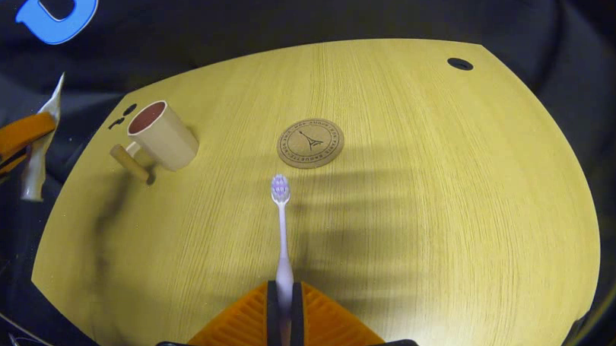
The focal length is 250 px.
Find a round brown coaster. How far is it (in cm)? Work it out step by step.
Location: (312, 138)
Opposite edges: (278, 143), (343, 143)
Size in the image = 343 - 278 = 65 px
Real size ≈ 9.1 cm
Distance from the camera = focal length · real size / size in the image = 250 · 9.1 / 65 = 35.0 cm
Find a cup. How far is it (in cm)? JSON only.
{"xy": [160, 134], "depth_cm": 32.0}
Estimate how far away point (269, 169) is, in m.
0.33
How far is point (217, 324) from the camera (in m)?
0.09
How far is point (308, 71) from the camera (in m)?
0.44
